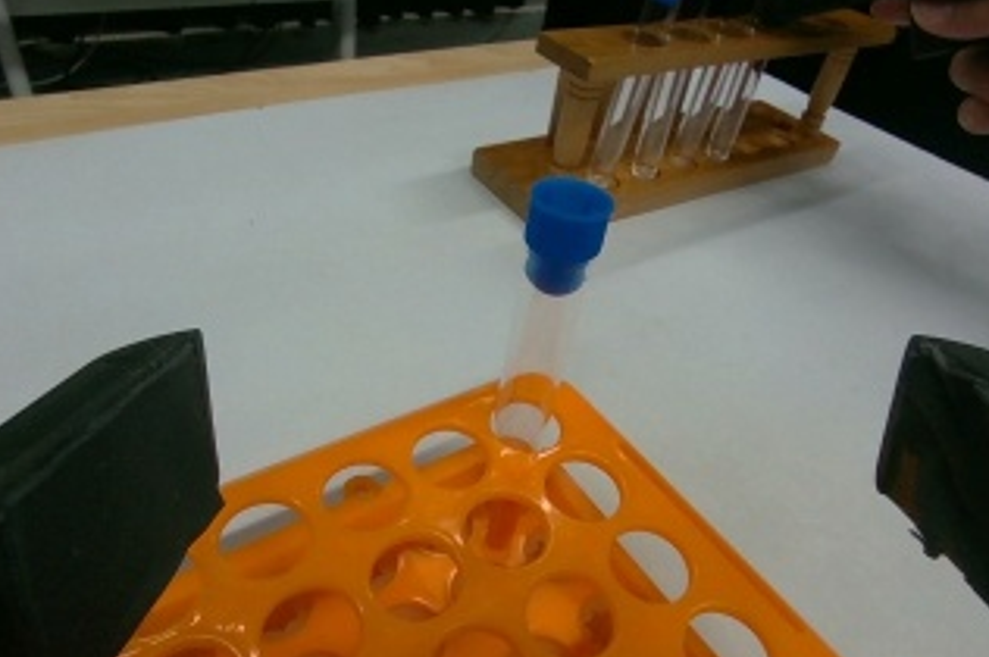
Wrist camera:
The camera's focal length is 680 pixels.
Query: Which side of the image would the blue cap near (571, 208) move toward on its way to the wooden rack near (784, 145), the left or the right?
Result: Right
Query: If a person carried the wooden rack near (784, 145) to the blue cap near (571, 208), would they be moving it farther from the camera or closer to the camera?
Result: Closer
